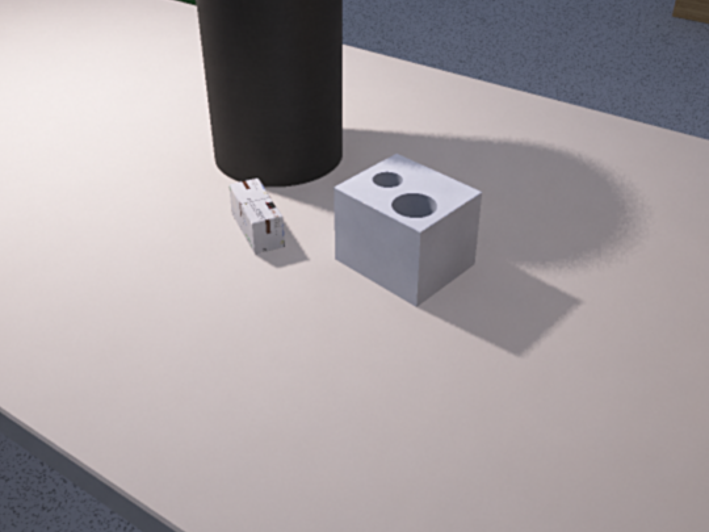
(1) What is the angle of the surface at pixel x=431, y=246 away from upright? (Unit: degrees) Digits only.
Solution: 0
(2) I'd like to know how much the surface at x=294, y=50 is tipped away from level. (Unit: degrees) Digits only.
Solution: 90
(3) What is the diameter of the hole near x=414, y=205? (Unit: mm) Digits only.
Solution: 36
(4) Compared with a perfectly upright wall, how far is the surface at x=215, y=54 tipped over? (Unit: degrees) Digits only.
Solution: 1
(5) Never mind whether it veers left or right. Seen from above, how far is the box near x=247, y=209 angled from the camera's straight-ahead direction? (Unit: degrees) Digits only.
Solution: 24
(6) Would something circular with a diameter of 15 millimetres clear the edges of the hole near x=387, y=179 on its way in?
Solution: Yes
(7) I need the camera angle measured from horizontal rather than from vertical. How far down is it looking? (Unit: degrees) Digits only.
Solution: 38
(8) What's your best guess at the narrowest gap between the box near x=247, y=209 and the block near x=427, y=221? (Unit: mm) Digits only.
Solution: 47
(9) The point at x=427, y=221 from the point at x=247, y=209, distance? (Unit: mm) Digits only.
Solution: 168
